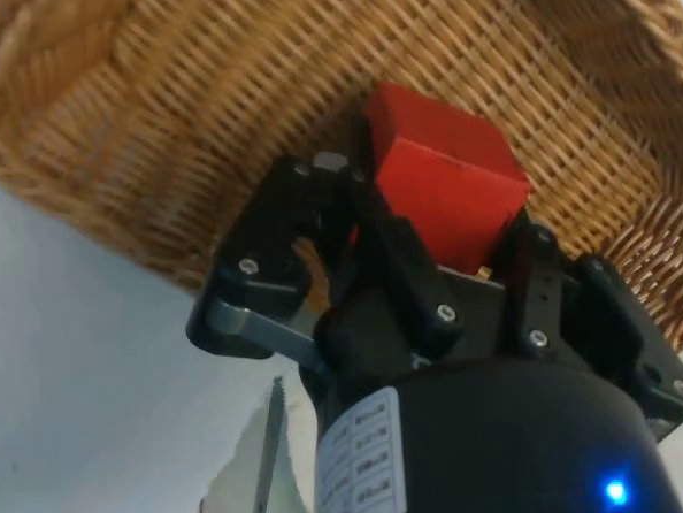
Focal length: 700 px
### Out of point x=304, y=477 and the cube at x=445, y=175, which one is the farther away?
point x=304, y=477

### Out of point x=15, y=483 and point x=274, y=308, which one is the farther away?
point x=15, y=483

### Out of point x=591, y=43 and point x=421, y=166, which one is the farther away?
point x=591, y=43

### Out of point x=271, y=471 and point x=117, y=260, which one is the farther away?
point x=271, y=471

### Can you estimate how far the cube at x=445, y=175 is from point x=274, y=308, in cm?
8.2 centimetres

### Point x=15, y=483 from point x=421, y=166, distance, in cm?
31.6 centimetres

